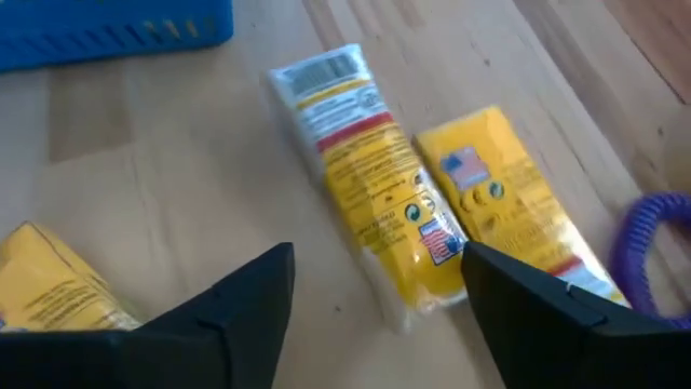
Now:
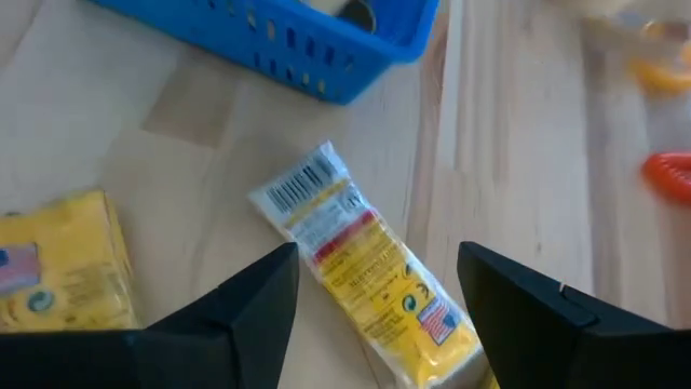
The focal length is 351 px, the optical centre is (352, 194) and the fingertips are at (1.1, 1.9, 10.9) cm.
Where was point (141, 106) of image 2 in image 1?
[38, 144]
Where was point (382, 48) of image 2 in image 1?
out of view
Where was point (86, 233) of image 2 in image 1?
[34, 263]
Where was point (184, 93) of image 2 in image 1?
[73, 112]
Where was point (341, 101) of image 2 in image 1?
[223, 35]
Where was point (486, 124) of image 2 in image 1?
out of view
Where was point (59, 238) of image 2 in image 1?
[6, 277]
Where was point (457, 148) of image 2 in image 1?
[357, 17]
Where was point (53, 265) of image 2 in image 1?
[12, 305]
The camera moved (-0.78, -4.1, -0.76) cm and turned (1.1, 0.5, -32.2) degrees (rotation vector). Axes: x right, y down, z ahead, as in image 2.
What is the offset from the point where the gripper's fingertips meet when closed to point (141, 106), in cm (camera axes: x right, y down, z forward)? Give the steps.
In image 1: (38, 144)
Lens distortion: small
With the camera's turn undone = (38, 144) rotated by (-1.1, -0.5, 32.2) degrees = (108, -10)
Disparity in y = -10 - 106 = -116 px
Pixels from centre = -10 - 194 = -204 px
Depth = (focal length · move down - pixels from centre · move ahead) / disparity = (351 · (-4.1) - (-204) · (-0.76)) / (-116) = (-1439.1 - 155.04) / (-116) = -1594.14 / (-116) = 13.7 cm
Right of the camera = (x - centre x) · depth / focal length = (141 - 352) · 13.7 / 351 = -8.2 cm
Down from the camera = (y - centre y) · depth / focal length = (106 - 194) · 13.7 / 351 = -3.4 cm
From the fingertips = (right, down, depth) - fingertips = (-8.2, -3.4, 13.7) - (1.1, 1.9, 10.9) = (-9.3, -5.3, 2.8) cm
Between the fingers? no
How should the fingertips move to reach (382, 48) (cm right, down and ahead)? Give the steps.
In image 1: out of view, so can't triangulate
Depth ≈ 10.1 cm
Right of the camera = (x - centre x) · depth / focal length = (382 - 352) · 10.1 / 351 = 0.9 cm
Down from the camera = (y - centre y) · depth / focal length = (48 - 194) · 10.1 / 351 = -4.2 cm
From the fingertips = (right, down, depth) - fingertips = (0.9, -4.2, 10.1) - (1.1, 1.9, 10.9) = (-0.2, -6.1, -0.8) cm
Between the fingers? no
